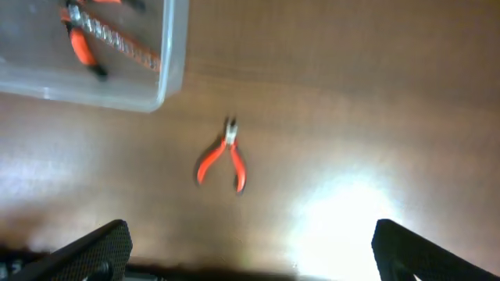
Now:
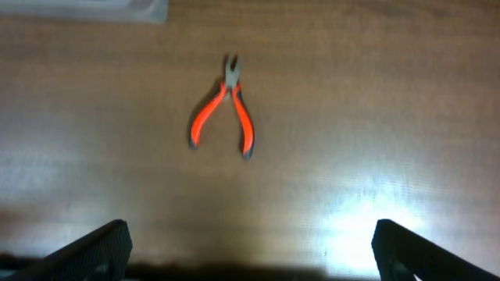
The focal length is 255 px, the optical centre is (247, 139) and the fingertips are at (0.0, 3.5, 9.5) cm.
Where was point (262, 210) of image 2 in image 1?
[249, 231]
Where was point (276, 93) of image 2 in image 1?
[265, 146]
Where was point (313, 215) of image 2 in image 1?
[288, 236]
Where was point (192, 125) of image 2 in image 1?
[198, 168]
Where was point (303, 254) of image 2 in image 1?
[279, 264]
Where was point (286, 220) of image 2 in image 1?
[267, 239]
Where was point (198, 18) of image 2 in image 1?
[206, 89]
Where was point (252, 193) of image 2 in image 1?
[242, 220]
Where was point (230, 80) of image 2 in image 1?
[229, 139]
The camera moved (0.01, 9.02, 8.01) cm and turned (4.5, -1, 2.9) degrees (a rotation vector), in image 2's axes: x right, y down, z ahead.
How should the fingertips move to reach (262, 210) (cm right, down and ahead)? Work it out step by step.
Match in image 1: (249, 231)
Lens distortion: small
With the camera's turn undone = (249, 231) rotated by (-4.5, 1, -2.9) degrees = (259, 254)
Parallax in y = 254 − 210 = 44 px
Pixels from centre = 254 − 139 = 115 px
Depth = (focal length × move down − pixels from centre × move ahead) / parallax = (255 × 9.02 − 115 × 8.01) / 44 = (2300.1 − 921.15) / 44 = 1378.95 / 44 = 31.3 cm
Right of the camera = (x − centre x) × depth / focal length = (262 − 247) × 31.3 / 255 = 1.8 cm
Down from the camera = (y − centre y) × depth / focal length = (210 − 139) × 31.3 / 255 = 8.7 cm
From the fingertips = (right, down, depth) − fingertips = (1.8, 8.7, 31.3) − (0.0, 3.5, 9.5) = (1.8, 5.2, 21.8) cm
Is that point where the fingertips would close? no
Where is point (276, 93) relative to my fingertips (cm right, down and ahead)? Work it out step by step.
Match in image 1: (265, 146)
Lens distortion: small
With the camera's turn undone = (265, 146) rotated by (-4.5, 1, -2.9) degrees = (270, 165)
Parallax in y = 165 − 93 = 72 px
Pixels from centre = 165 − 139 = 26 px
Depth = (focal length × move down − pixels from centre × move ahead) / parallax = (255 × 9.02 − 26 × 8.01) / 72 = (2300.1 − 208.26) / 72 = 2091.84 / 72 = 29.1 cm
Right of the camera = (x − centre x) × depth / focal length = (276 − 247) × 29.1 / 255 = 3.3 cm
Down from the camera = (y − centre y) × depth / focal length = (93 − 139) × 29.1 / 255 = -5.2 cm
From the fingertips = (right, down, depth) − fingertips = (3.3, -5.2, 29.1) − (0.0, 3.5, 9.5) = (3.3, -8.7, 19.6) cm
Is that point where the fingertips would close? no
